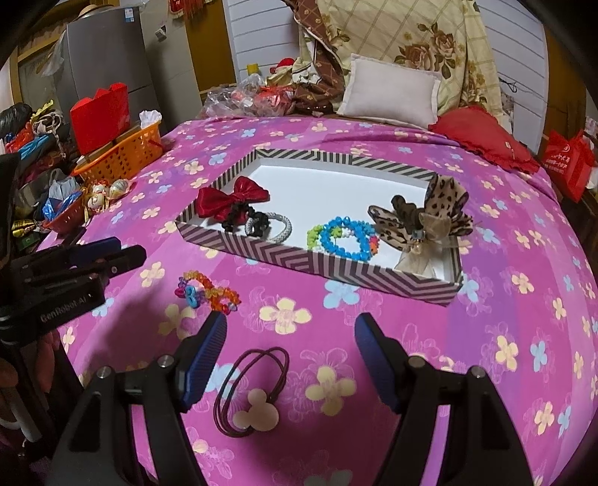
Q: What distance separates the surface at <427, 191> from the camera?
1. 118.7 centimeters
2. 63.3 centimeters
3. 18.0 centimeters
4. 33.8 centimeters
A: 3
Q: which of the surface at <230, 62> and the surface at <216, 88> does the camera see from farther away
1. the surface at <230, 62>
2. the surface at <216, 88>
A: 1
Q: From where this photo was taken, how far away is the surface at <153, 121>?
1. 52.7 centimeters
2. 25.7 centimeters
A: 1
